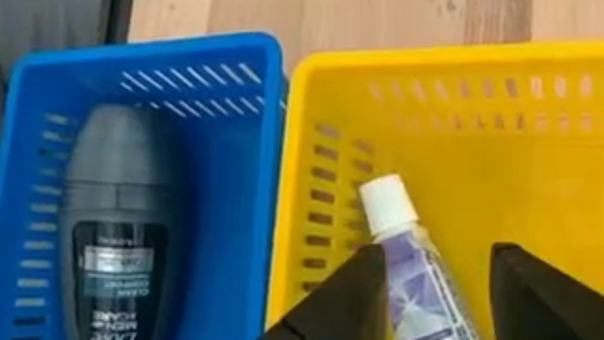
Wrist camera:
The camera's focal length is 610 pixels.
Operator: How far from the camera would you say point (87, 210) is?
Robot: Maybe 0.227 metres.
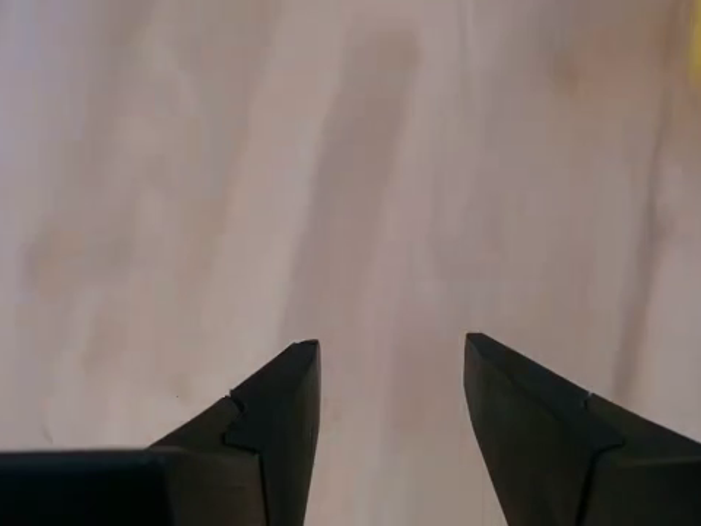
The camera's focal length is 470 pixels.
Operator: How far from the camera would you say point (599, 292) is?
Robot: Maybe 0.254 metres.
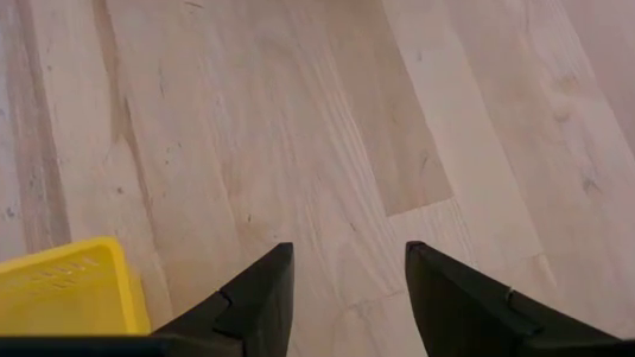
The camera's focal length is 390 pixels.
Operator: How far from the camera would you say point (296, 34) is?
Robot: Maybe 0.270 metres.
